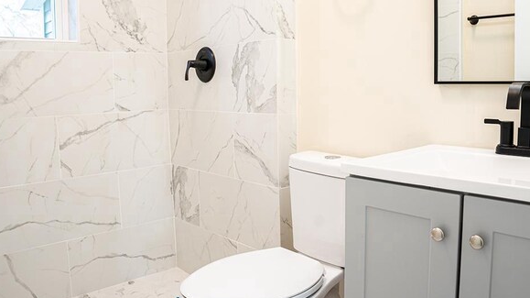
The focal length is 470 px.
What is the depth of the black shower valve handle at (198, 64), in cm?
226.2
